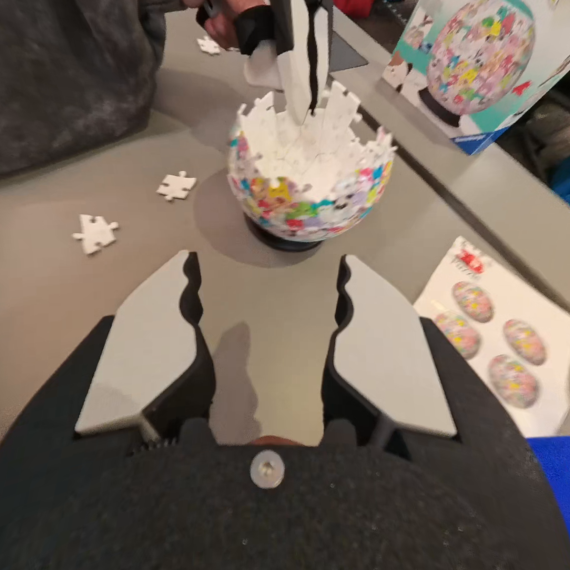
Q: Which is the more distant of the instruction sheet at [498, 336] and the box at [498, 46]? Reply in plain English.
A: The box.
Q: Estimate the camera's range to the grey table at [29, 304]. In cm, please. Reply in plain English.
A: It's 19.9 cm away.
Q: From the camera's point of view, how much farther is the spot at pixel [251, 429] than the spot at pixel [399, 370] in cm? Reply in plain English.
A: The spot at pixel [251, 429] sits 12.7 cm further back.
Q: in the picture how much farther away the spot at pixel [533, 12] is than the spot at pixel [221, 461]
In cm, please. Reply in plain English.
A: Just about 24.6 cm.
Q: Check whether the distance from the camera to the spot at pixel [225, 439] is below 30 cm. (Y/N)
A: Y
